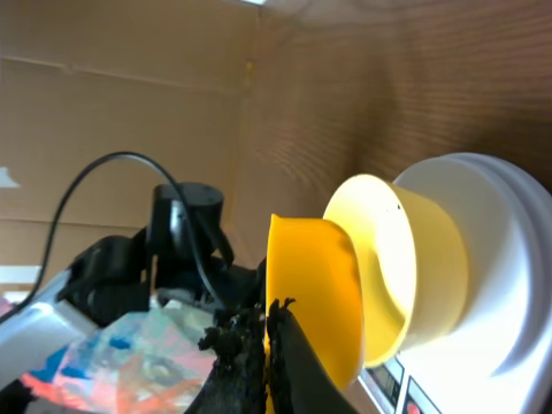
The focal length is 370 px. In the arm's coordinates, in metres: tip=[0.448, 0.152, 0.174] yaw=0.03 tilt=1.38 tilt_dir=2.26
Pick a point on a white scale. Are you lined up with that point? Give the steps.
White scale: pixel (484, 369)
Where the gripper would land if it went straight down: right of the picture
Gap right in the picture ≈ -0.073 m
Gap up in the picture ≈ -0.001 m
Picture right, in the arm's axes = (cos(yaw), sin(yaw)) = (cos(0.03), sin(0.03)) = (1.000, 0.030)
Picture up, in the arm's axes = (-sin(yaw), cos(yaw)) = (-0.030, 1.000)
Move = gap right × picture right + gap up × picture up = -0.073 × (1.000, 0.030) + (-0.001) × (-0.030, 1.000) = (-0.073, -0.003) m
New position = tip + move = (0.448, 0.152) + (-0.073, -0.003) = (0.375, 0.149) m
Length of the move = √((-0.073)² + (-0.003)²) = 0.073 m
Lined up (within 0.02 m)? 0.073 ≥ 0.02, so no
